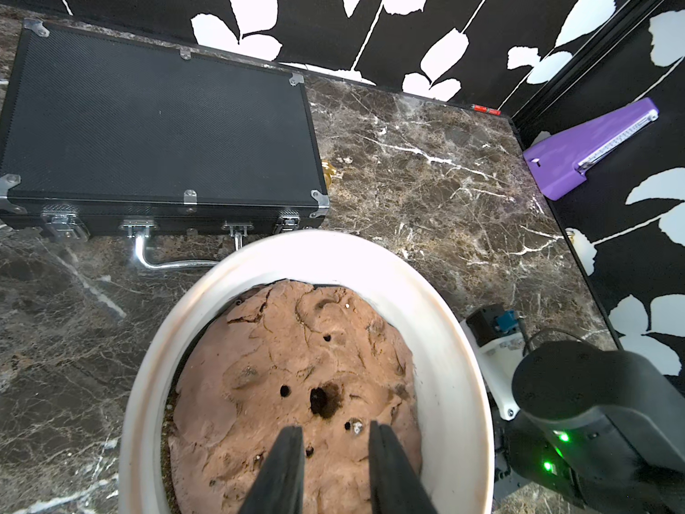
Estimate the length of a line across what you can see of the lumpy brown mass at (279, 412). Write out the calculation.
True size: about 16.8 cm
Endpoints: (173, 413), (415, 411)
Size in pixels = sqrt((415 - 173)^2 + (413 - 411)^2) = 242 px
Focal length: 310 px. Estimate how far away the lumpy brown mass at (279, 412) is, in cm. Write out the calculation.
Distance = focal length * true size / size in pixels = 310 * 16.8 / 242 = 21.5 cm
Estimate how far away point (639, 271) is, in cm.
57.3
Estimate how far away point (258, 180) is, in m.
0.332
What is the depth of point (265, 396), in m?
0.198
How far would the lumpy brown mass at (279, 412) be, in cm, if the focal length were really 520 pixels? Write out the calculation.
Distance = focal length * true size / size in pixels = 520 * 16.8 / 242 = 36.1 cm
